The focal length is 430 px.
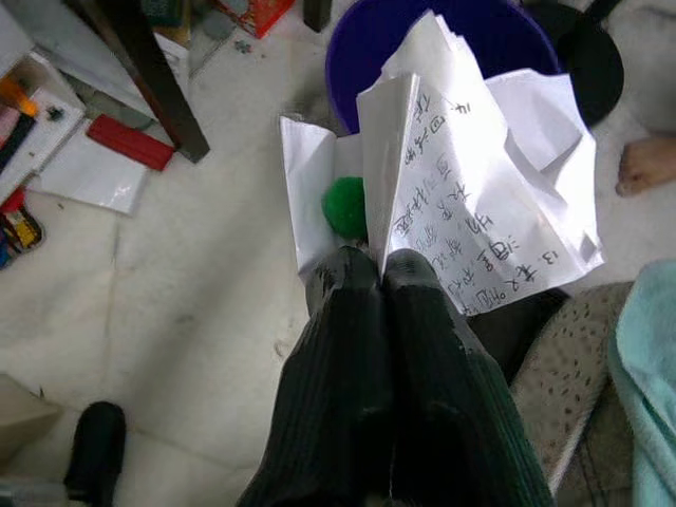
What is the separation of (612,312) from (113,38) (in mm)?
600

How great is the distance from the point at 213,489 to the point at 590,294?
0.59 meters

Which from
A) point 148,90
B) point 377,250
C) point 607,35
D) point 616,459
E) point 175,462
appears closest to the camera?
point 377,250

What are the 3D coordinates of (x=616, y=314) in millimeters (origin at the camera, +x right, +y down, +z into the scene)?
(265, 61, 406)

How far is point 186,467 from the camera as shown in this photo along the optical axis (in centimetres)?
65.5

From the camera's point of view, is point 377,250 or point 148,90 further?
point 148,90

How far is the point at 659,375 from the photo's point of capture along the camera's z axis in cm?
34.1

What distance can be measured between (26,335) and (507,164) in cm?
79.1

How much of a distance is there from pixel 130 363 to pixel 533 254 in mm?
706

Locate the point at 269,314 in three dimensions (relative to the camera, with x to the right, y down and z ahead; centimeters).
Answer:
(-10.9, 10.8, 72.2)

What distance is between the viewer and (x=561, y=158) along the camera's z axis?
0.408ft

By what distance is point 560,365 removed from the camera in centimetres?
46.4

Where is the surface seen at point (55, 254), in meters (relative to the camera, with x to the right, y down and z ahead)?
(-0.459, 0.008, 0.713)

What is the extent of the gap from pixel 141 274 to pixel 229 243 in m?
0.15

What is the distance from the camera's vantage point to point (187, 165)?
0.77 meters

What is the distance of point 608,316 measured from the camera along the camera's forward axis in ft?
1.44

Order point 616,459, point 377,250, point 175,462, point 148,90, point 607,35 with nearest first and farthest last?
point 377,250 < point 616,459 < point 148,90 < point 175,462 < point 607,35

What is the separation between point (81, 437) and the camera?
643 mm

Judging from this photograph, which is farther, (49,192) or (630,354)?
(49,192)

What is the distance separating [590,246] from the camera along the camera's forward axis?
4.50 inches

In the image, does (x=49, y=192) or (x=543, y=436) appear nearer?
(x=543, y=436)

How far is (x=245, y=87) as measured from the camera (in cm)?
81.3

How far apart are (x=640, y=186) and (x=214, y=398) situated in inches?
34.16
